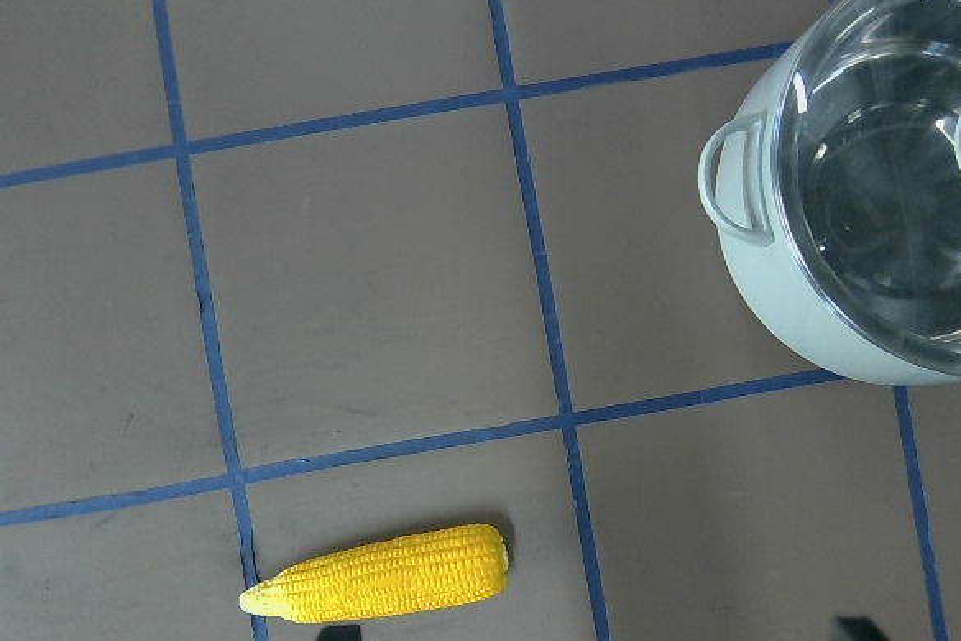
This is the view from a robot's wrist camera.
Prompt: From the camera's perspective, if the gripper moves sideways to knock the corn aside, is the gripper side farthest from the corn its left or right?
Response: Right.

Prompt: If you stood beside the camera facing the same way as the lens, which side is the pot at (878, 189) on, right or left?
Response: Right.

